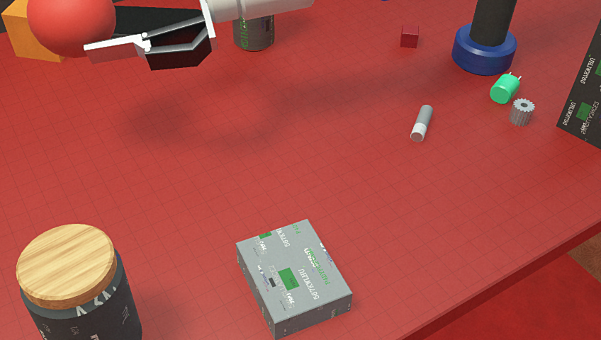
### What distance is the box at (293, 278) from the camera at?
1. 10 in 2. 20 in
2

### I wonder if the gear at (521, 112) is further away from the camera than the jar at (77, 286).
1. Yes 2. No
1

### How far into the scene is the battery at (422, 123), counting from the camera?
1. 9 in 2. 27 in 3. 16 in
2

### Depth reading at the point at (336, 122)?
1. 27 in 2. 15 in 3. 49 in
1

### Along the viewing direction, how far away is the point at (65, 234)?
1. 30 in 2. 17 in
2

### What's the depth of the point at (27, 241) in this frame?
1. 11 in 2. 23 in
2

### Along the viewing direction, how far away is the point at (160, 1)?
1. 34 in 2. 71 in
1

### Which one is farther, camera-wise: the point at (552, 193) or the point at (525, 77)?
1. the point at (552, 193) 2. the point at (525, 77)
2

